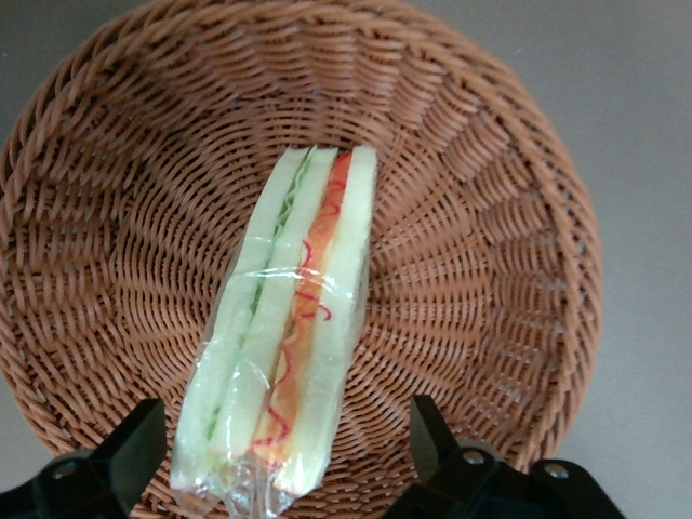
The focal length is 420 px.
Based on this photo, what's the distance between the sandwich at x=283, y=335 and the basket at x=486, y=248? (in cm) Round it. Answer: roughly 13 centimetres
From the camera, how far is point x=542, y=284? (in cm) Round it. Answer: Around 20 centimetres.
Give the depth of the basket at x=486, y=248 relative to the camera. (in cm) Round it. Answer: That's 22 centimetres.
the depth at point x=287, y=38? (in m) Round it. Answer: Roughly 0.18 metres.
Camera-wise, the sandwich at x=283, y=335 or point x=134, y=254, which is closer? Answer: The sandwich at x=283, y=335 is in front.
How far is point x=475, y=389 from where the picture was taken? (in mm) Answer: 236 millimetres from the camera.
